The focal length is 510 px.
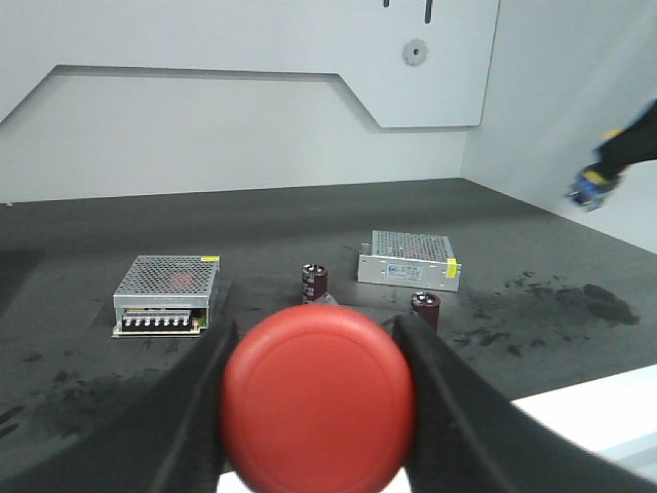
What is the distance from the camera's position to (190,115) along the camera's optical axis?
963mm

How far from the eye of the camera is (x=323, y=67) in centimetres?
100.4

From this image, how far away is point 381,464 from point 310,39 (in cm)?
96.7

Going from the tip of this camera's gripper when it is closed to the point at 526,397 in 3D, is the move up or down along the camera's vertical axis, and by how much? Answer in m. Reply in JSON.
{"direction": "down", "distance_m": 0.112}

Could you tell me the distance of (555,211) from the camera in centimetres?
99.6

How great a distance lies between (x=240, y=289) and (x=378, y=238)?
0.21m

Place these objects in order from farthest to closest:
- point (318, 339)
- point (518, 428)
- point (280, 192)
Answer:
point (280, 192)
point (318, 339)
point (518, 428)

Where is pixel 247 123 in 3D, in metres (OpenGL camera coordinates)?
(-0.138, 0.200, -1.008)

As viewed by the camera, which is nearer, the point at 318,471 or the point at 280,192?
the point at 318,471

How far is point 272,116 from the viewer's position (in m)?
1.02

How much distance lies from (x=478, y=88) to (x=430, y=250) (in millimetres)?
626

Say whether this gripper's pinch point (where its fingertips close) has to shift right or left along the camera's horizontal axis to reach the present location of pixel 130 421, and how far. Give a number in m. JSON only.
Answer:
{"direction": "left", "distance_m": 0.028}

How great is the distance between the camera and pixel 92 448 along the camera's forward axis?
0.07 metres

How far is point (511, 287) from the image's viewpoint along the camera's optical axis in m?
0.67

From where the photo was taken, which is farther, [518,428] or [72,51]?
[72,51]

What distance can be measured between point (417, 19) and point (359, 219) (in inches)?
17.68

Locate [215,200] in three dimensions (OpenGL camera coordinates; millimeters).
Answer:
(-195, 46, -969)

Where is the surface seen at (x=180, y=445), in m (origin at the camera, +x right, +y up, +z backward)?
(-0.019, -0.030, -0.070)

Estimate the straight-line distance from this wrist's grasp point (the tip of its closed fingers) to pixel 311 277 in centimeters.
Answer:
44.9

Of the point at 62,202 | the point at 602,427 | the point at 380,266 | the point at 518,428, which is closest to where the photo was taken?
the point at 518,428

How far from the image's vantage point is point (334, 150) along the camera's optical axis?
3.605 ft

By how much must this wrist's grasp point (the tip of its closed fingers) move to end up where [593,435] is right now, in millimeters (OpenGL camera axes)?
(208, -130, -267)

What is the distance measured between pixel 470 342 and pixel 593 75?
2.059ft

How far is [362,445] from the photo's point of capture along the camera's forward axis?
0.307 ft

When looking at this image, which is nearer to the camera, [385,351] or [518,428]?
[518,428]

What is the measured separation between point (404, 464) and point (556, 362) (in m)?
0.48

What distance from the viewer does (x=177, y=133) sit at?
96.6 cm
